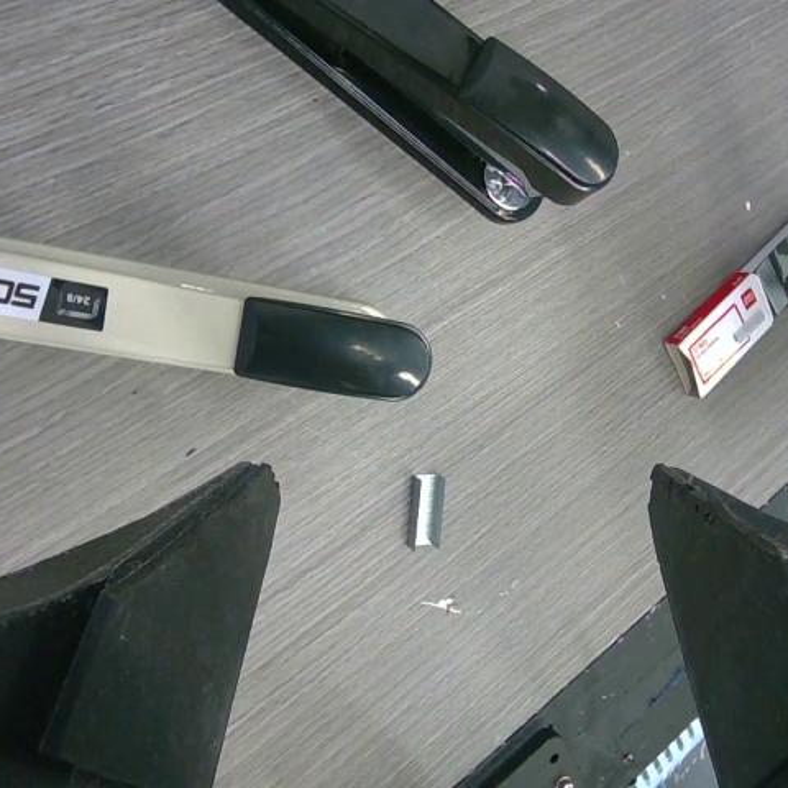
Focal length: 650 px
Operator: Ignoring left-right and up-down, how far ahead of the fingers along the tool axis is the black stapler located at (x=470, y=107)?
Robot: 0.129 metres
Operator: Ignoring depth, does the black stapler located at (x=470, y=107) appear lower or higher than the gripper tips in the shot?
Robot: higher
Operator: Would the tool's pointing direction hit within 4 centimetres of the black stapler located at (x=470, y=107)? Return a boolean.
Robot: true
